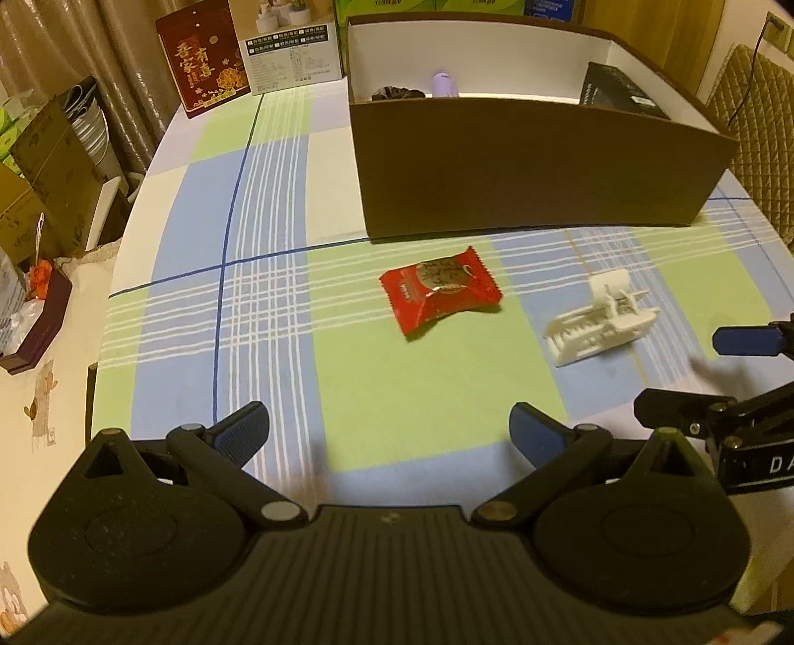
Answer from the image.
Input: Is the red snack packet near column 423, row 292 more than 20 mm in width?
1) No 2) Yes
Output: 2)
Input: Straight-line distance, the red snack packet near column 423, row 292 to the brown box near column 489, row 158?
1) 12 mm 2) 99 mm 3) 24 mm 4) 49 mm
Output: 2)
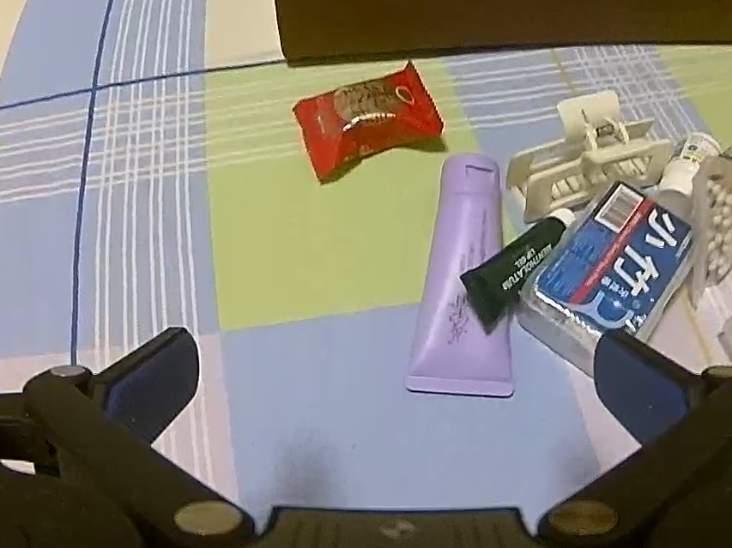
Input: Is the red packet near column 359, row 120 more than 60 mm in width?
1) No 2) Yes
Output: 1)
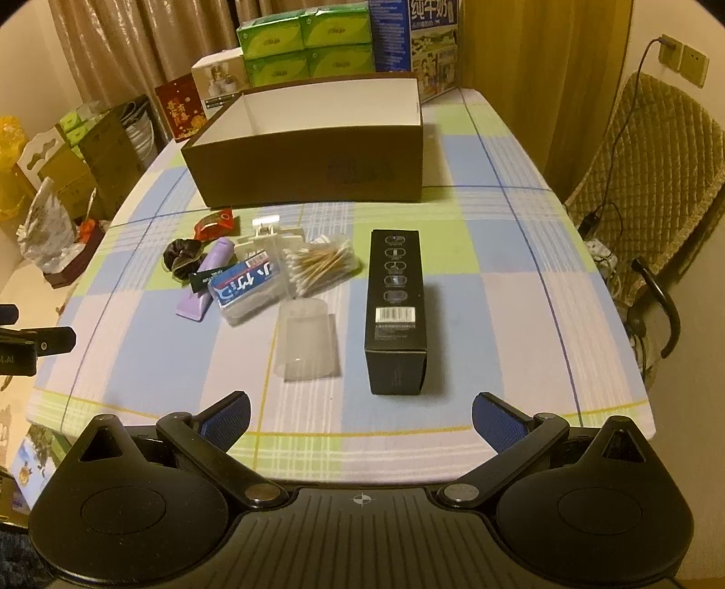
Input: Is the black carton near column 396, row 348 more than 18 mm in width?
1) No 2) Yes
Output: 2)
